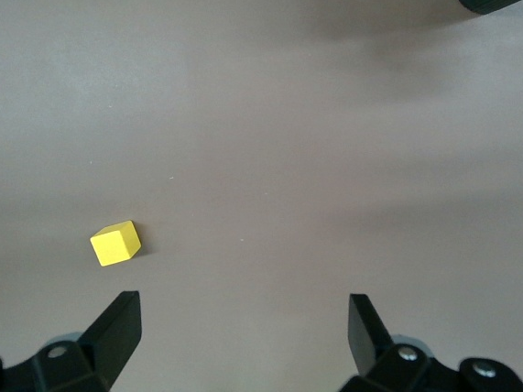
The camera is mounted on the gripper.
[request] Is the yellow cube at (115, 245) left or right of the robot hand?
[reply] Left.
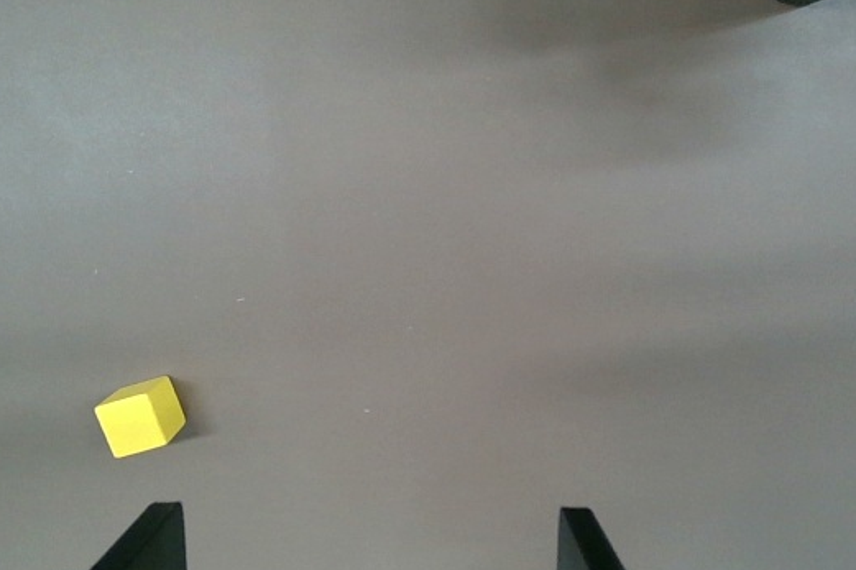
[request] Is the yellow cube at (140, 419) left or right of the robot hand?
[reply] Left.
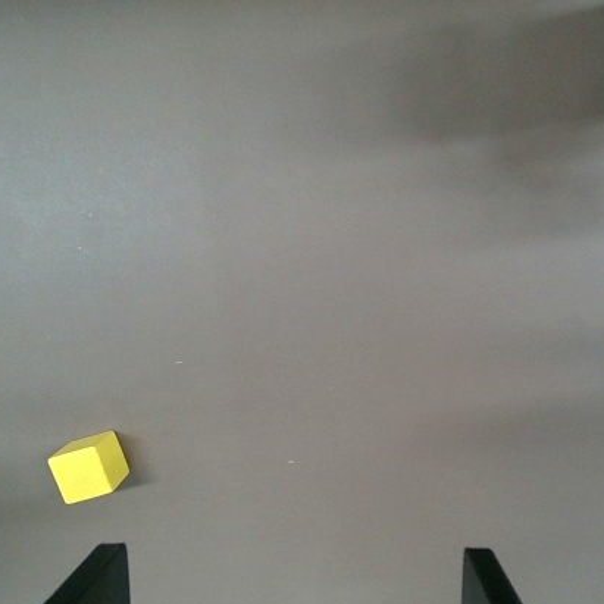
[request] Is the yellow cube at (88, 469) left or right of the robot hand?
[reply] Left.
